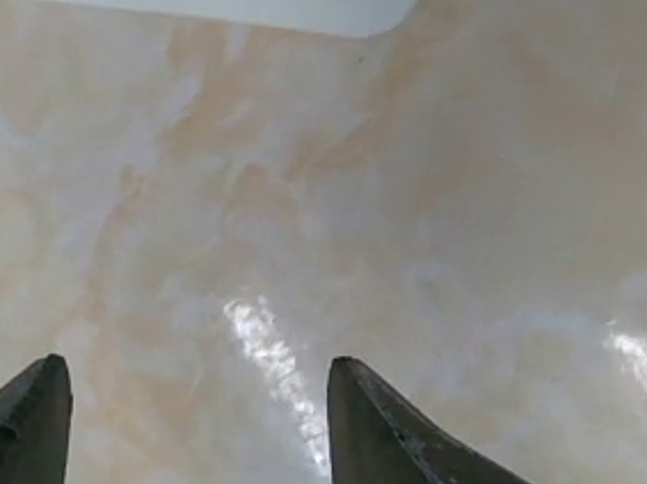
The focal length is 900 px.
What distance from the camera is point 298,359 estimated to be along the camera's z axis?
0.764 ft

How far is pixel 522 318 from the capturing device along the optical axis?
20.9cm

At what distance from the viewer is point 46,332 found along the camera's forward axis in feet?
0.864

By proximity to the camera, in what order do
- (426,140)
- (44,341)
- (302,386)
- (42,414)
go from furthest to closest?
1. (44,341)
2. (302,386)
3. (426,140)
4. (42,414)

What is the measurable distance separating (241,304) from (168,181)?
0.038 m

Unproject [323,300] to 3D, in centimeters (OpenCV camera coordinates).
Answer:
(0.0, 1.5, 22.6)

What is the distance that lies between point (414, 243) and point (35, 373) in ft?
0.356

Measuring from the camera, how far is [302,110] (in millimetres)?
217

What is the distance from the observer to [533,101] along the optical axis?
19.8 cm

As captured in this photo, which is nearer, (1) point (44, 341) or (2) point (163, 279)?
(2) point (163, 279)

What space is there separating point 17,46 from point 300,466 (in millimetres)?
140

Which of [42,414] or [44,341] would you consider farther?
[44,341]

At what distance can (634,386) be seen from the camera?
20.4 centimetres

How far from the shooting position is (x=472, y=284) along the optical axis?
211mm

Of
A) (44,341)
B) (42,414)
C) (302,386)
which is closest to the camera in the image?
(42,414)

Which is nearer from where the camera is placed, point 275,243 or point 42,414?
point 42,414

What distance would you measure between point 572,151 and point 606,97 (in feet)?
0.043

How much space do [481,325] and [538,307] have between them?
0.014 meters

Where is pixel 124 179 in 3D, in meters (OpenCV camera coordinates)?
(-0.054, -0.017, 0.240)

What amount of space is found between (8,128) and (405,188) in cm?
11.9

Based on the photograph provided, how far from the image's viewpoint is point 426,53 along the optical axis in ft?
0.667

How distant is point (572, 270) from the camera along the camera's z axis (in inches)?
7.99

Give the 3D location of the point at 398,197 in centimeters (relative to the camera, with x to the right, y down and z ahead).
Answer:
(1.7, -1.0, 21.3)
